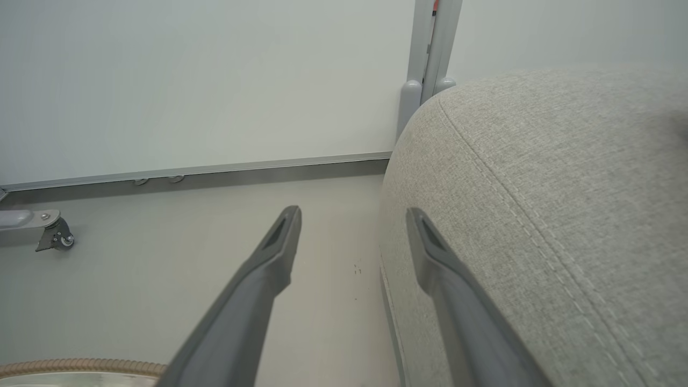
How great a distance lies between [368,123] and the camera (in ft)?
1.805

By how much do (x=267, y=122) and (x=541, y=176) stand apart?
48.2cm

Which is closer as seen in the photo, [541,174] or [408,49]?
[541,174]

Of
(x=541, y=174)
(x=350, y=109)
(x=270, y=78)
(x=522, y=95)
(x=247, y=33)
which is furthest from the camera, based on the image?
(x=350, y=109)

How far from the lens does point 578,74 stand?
203 mm

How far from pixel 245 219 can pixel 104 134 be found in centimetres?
32.2

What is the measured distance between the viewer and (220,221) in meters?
0.567

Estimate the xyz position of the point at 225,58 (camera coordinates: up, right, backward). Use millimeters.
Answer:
(226, -200, -441)

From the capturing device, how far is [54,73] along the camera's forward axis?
0.424 meters

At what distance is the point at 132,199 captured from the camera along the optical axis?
0.628m

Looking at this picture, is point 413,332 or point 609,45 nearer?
point 413,332

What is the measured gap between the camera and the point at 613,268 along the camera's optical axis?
10.3 centimetres

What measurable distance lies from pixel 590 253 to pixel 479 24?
18.69 inches

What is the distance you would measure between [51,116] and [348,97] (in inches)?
22.24

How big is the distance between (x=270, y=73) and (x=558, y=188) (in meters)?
0.460

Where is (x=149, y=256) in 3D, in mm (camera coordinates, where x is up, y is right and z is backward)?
(-126, -380, -508)

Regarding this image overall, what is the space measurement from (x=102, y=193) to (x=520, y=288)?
86.7cm

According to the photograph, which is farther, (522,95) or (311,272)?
(311,272)

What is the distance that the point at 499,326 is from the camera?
0.061 meters

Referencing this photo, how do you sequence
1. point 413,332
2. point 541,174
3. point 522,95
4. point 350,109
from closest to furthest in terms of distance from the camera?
1. point 541,174
2. point 522,95
3. point 413,332
4. point 350,109

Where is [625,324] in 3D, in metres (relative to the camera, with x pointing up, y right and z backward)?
(-0.049, 0.104, -0.092)

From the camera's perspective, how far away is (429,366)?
181 mm

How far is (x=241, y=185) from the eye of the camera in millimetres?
648
